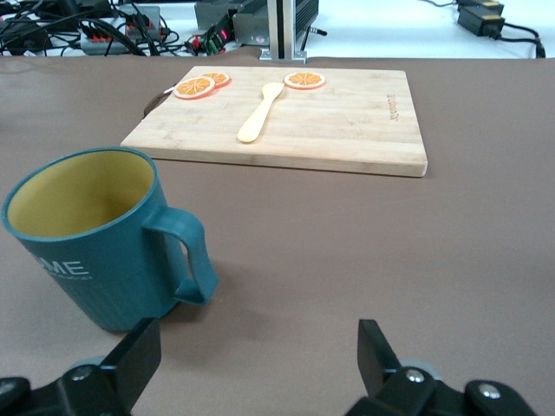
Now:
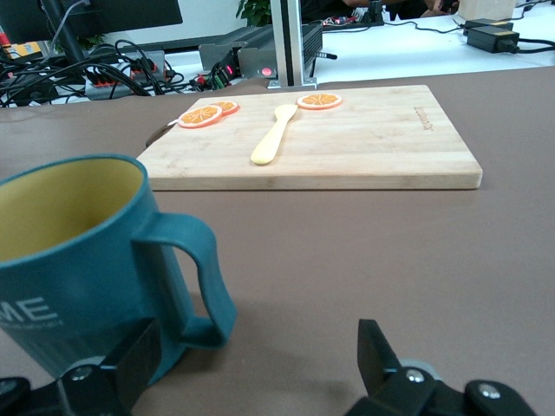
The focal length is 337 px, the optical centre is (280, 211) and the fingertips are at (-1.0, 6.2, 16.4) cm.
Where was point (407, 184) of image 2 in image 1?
[365, 169]
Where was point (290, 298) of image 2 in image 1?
[262, 262]
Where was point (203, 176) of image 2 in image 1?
[195, 149]
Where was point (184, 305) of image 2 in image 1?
[178, 270]
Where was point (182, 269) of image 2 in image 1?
[178, 244]
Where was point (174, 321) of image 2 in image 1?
[170, 282]
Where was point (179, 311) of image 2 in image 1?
[175, 274]
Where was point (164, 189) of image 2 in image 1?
[161, 158]
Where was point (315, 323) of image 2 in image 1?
[280, 285]
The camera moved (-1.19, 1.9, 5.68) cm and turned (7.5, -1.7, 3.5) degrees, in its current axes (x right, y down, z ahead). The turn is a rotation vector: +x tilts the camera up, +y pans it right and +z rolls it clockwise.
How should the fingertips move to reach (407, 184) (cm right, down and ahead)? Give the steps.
Same point in image 1: (365, 169)
Lens distortion: small
Without the rotation = (365, 169) rotated by (-7.5, 1.7, -3.5) degrees = (374, 208)
Parallax in x = 374 - 407 = -33 px
Pixels from centre = 374 - 280 = 94 px
Depth = (focal length * move right - pixels from centre * move ahead) / parallax = (337 * (-1.19) - 94 * 5.68) / (-33) = (-401.03 - 533.92) / (-33) = -934.95 / (-33) = 28.3 cm
Right of the camera = (x - centre x) * depth / focal length = (407 - 280) * 28.3 / 337 = 10.7 cm
Down from the camera = (y - centre y) * depth / focal length = (184 - 211) * 28.3 / 337 = -2.3 cm
From the fingertips = (right, down, depth) - fingertips = (10.7, -2.3, 28.3) - (-1.0, 6.2, 16.4) = (11.7, -8.5, 11.9) cm
Is that point where the fingertips would close? no
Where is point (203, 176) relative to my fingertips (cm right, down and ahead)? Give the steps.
Same point in image 1: (195, 149)
Lens distortion: small
Without the rotation = (195, 149) rotated by (-7.5, 1.7, -3.5) degrees = (204, 199)
Parallax in y = 199 - 176 = 23 px
Pixels from centre = 199 - 211 = -12 px
Depth = (focal length * move down - pixels from centre * move ahead) / parallax = (337 * 1.9 - (-12) * 5.68) / 23 = (640.3 - (-68.16)) / 23 = 708.46 / 23 = 30.8 cm
Right of the camera = (x - centre x) * depth / focal length = (203 - 280) * 30.8 / 337 = -7.0 cm
Down from the camera = (y - centre y) * depth / focal length = (176 - 211) * 30.8 / 337 = -3.2 cm
From the fingertips = (right, down, depth) - fingertips = (-7.0, -3.2, 30.8) - (-1.0, 6.2, 16.4) = (-6.0, -9.4, 14.4) cm
Is that point where the fingertips would close? no
